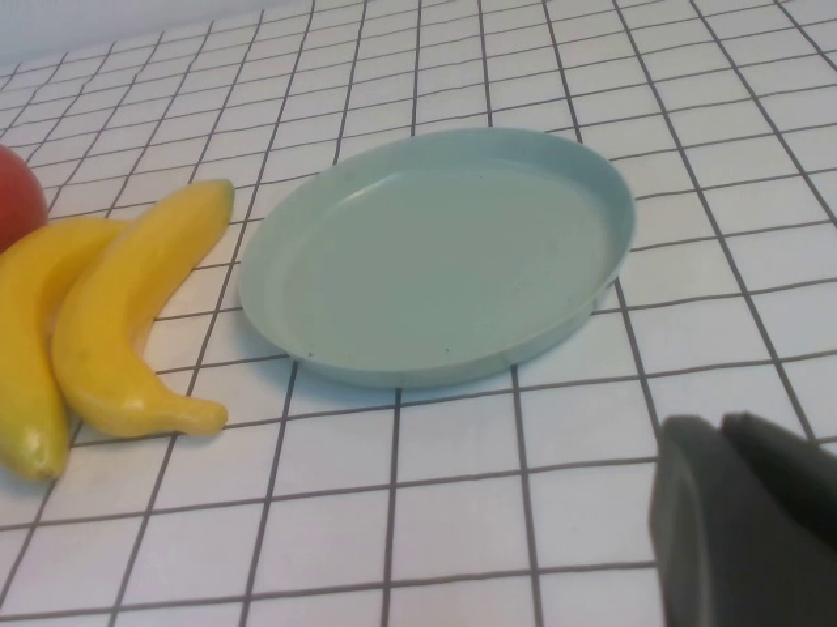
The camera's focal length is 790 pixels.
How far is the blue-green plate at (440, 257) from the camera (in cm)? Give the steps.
Physical span ≈ 19.4 cm
Edges: (244, 308), (634, 210)
Apparent span = √((634 − 244)² + (308 − 210)²) = 402 px
Depth = focal length × physical span ÷ apparent span = 790 × 19.4 ÷ 402 = 38.1 cm
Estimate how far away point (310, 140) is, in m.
0.545
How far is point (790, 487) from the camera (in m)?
0.093
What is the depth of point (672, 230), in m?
0.390
